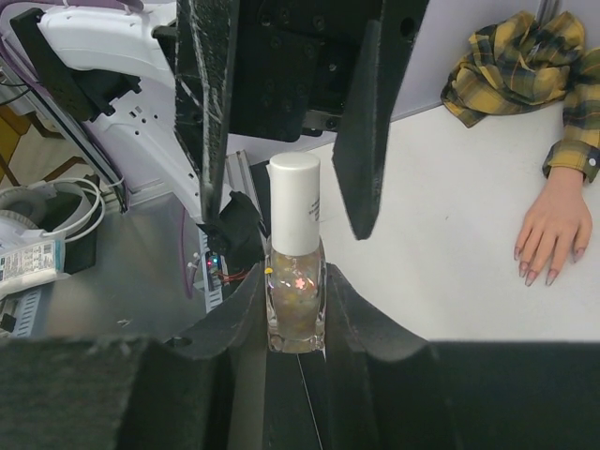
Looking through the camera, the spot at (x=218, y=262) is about 67 centimeters away.
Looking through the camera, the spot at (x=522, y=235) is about 56 centimeters away.
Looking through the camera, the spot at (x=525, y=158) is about 67 centimeters away.
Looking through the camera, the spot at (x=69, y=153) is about 259 centimeters away.
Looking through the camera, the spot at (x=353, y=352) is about 6 centimeters away.
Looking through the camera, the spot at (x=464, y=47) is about 81 centimeters away.
